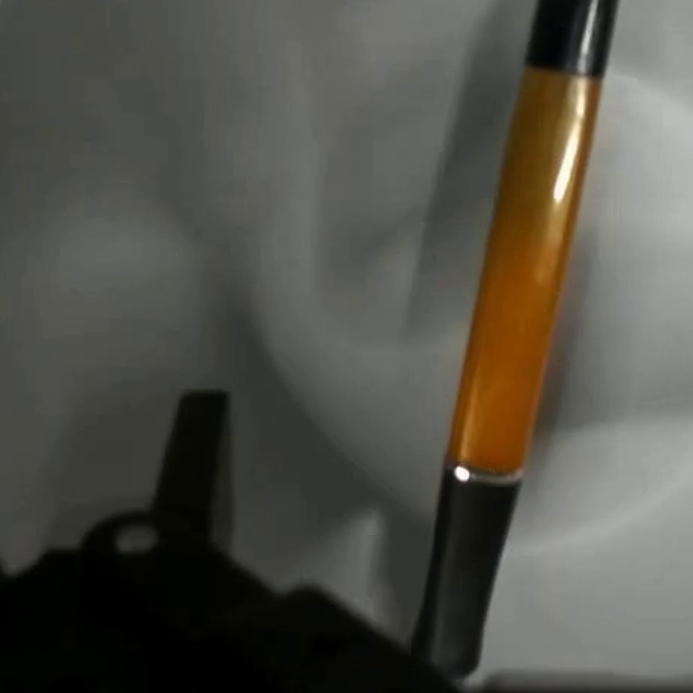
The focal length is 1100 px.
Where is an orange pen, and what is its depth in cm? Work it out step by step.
Position in the image: (526, 262)
Edge pixels: (480, 276), (562, 292)
Apparent span = √((562 - 480)² + (292 - 276)²) = 84 px
True span ≈ 1.3 cm
Depth = focal length × true span / apparent span = 1100 × 1.3 / 84 = 17.0 cm
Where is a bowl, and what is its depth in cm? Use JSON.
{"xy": [60, 217], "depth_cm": 14.5}
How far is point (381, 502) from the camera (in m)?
0.196
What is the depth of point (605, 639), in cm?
19.5
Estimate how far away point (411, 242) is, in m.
0.186
